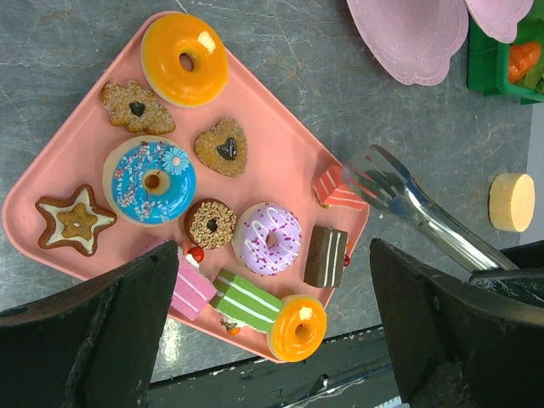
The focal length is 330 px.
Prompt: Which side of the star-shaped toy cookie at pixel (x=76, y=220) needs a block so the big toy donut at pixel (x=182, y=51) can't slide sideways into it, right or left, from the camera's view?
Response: right

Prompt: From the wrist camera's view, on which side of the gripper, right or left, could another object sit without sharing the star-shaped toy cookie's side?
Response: right

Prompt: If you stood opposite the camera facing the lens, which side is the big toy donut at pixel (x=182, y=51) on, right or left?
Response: right

